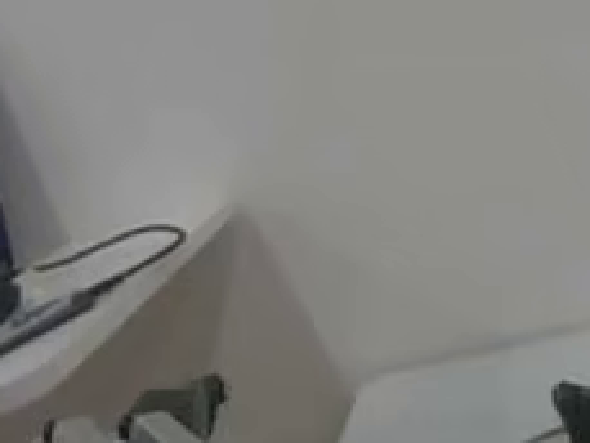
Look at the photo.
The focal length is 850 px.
Between the point at (271,395) and the point at (1,403), the one closer to the camera is the point at (1,403).
From the lens, the point at (573,114) is about 28 inches away.
Of the point at (372,68) and the point at (240,392), the one in front from the camera's view is the point at (372,68).
The distance between the lens and the point at (410,91) is 29 inches.
From where the picture was taken, the point at (431,39) is about 29 inches away.
The segment joining the point at (240,392) and the point at (431,39) has a length of 16 inches.
